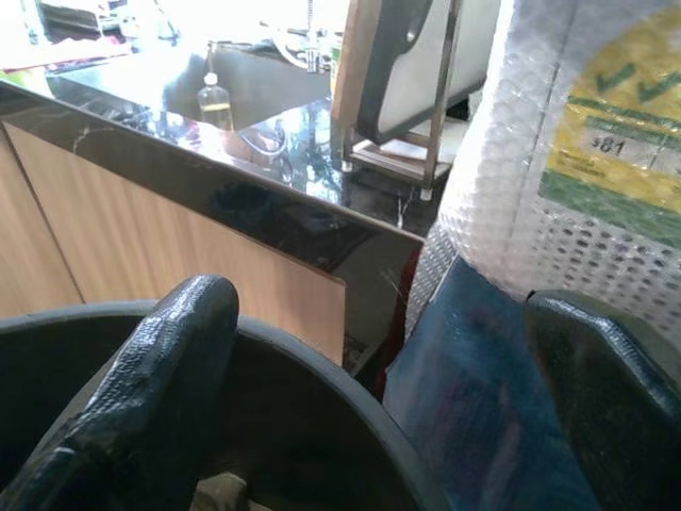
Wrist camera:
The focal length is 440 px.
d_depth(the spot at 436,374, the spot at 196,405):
26 centimetres
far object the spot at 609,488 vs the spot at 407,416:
The spot at 407,416
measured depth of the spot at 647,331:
7 centimetres
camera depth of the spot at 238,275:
68 centimetres
